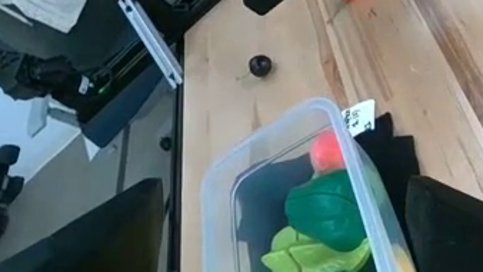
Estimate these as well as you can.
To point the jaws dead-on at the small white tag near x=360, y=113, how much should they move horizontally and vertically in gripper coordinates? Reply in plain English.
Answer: The sideways and vertical offset from the gripper's axis to the small white tag near x=360, y=113 is 0.081 metres to the right and 0.077 metres down.
